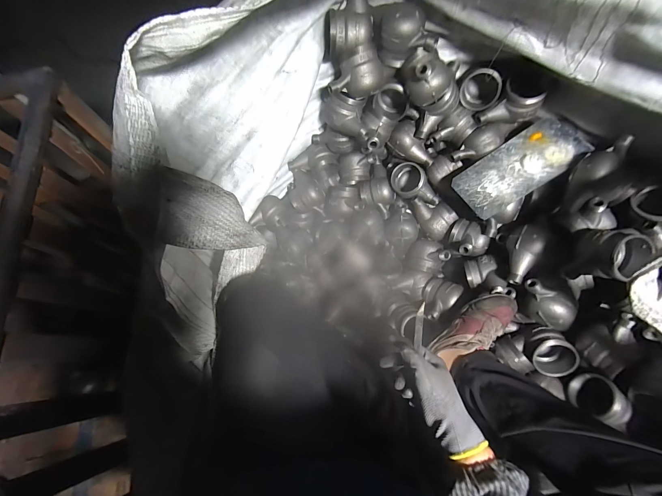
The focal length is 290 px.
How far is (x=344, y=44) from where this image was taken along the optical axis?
1.727 feet

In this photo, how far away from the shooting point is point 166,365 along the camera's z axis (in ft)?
1.37

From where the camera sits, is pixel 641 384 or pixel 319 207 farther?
pixel 319 207

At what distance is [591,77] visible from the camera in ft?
1.42

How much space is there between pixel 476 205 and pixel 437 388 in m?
0.39

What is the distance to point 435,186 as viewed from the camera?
2.400 feet

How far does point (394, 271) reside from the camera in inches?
28.39

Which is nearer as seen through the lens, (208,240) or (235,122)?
(208,240)

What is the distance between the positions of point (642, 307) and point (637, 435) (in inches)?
9.52

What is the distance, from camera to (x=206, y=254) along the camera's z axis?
56.6cm

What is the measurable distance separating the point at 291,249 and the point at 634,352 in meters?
0.70

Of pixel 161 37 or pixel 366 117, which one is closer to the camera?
pixel 161 37

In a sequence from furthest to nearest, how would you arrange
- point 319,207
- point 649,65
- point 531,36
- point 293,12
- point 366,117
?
point 319,207 → point 366,117 → point 293,12 → point 531,36 → point 649,65

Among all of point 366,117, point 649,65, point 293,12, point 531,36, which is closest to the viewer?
point 649,65

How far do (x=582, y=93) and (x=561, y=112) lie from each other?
1.76 inches

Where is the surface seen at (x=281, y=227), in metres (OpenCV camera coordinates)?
(-0.136, -0.056, 0.794)

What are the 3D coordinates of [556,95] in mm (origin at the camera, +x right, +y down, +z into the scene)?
(462, -313, 587)

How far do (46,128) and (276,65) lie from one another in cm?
40.3

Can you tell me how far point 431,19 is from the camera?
20.76 inches

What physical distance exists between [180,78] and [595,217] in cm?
74.4

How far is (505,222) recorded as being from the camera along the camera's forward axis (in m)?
0.61

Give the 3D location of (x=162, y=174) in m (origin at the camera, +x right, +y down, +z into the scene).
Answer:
(-0.190, -0.083, 0.324)

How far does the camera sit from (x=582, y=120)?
0.60m
